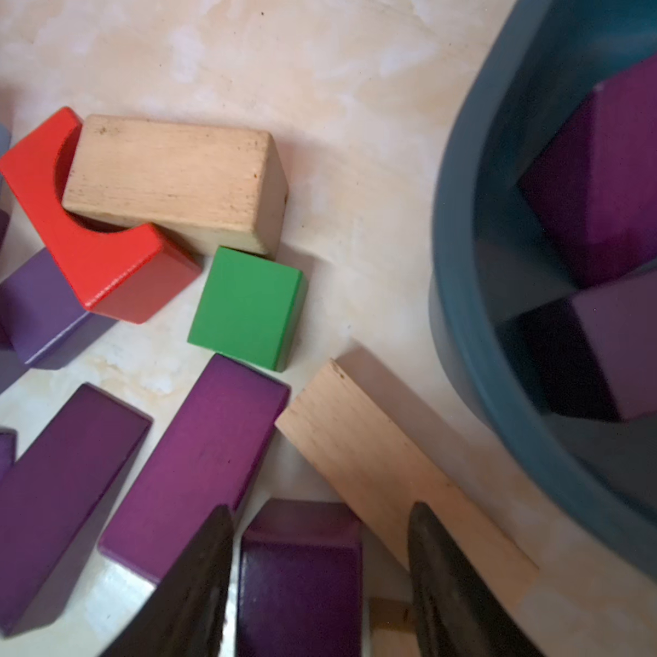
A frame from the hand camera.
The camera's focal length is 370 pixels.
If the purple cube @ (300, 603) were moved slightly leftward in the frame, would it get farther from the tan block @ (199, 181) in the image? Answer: no
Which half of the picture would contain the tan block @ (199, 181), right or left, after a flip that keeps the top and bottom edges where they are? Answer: right
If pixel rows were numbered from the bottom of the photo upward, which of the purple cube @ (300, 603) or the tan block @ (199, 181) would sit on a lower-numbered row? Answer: the purple cube
